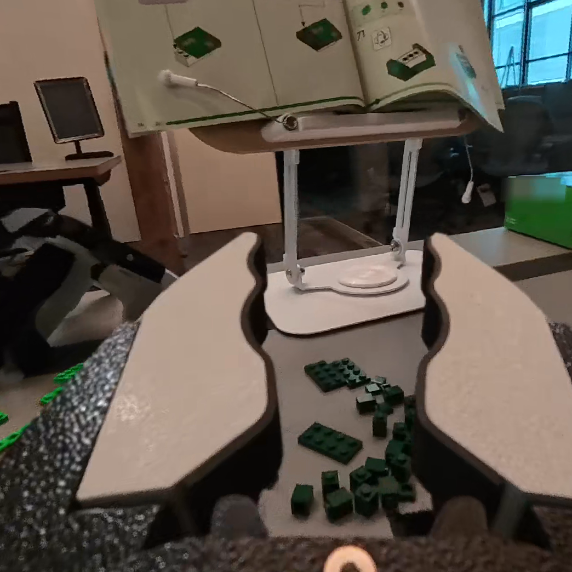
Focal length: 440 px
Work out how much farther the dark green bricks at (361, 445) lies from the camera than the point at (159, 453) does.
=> Approximately 16.2 centimeters
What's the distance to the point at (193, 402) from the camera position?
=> Approximately 7.8 centimeters
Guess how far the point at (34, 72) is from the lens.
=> Approximately 324.3 centimeters
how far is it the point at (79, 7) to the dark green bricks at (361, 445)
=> Approximately 379.9 centimeters
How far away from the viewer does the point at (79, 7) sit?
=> Approximately 315.5 centimeters
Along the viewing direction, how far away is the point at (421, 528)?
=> Approximately 17.9 centimeters
